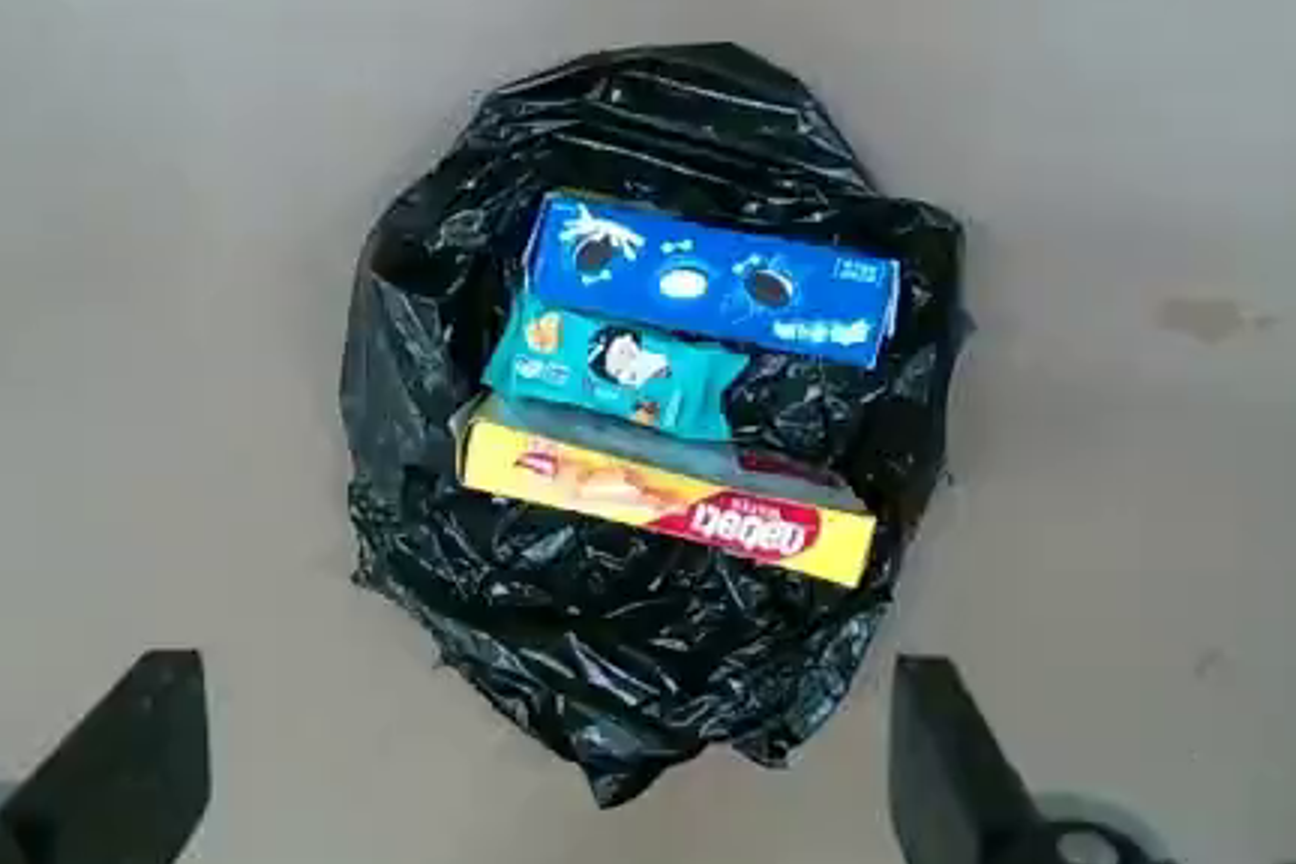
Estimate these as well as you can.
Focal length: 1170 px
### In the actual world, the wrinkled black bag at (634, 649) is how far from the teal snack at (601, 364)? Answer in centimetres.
16.3 centimetres

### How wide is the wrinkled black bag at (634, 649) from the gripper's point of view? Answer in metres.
0.324 metres

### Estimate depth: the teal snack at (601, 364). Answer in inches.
23.2 inches

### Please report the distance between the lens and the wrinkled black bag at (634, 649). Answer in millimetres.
629 millimetres

